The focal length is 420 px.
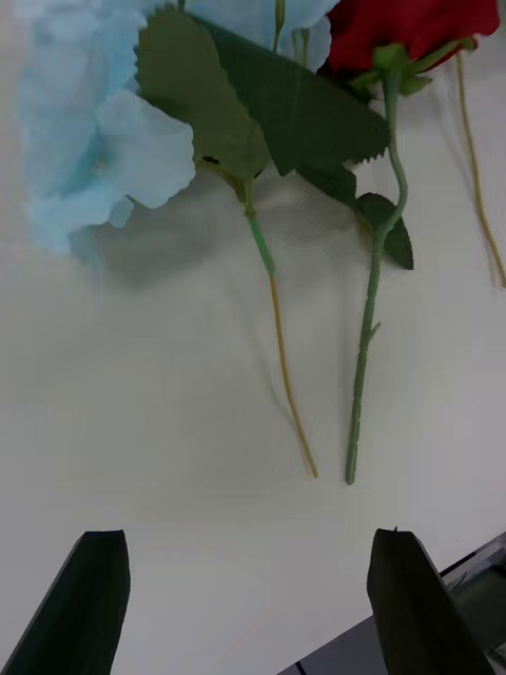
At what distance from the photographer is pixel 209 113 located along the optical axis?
0.131 metres

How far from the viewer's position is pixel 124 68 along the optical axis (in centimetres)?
13.3

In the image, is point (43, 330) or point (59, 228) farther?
point (43, 330)

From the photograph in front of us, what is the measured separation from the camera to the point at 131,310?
223mm

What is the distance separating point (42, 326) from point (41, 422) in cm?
5.2

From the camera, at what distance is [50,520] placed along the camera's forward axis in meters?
0.232

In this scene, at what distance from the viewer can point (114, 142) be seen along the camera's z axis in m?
0.140

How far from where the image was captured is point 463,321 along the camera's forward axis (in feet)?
0.953

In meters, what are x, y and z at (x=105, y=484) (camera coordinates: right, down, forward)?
(-0.083, 0.085, 0.238)

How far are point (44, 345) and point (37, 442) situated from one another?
5.4 centimetres

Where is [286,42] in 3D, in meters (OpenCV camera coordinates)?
(0.013, -0.110, 0.152)

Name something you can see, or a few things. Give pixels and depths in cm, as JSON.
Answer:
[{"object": "red flower", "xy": [411, 26], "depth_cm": 17.9}, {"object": "blue flower", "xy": [95, 148], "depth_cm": 14.3}]

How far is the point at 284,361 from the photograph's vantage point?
255 millimetres

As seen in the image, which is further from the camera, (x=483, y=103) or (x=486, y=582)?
(x=486, y=582)

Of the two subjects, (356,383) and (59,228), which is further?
(356,383)

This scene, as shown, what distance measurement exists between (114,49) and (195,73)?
0.136 feet

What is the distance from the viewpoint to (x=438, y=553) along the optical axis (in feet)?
1.082

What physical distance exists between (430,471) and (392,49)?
27.2cm
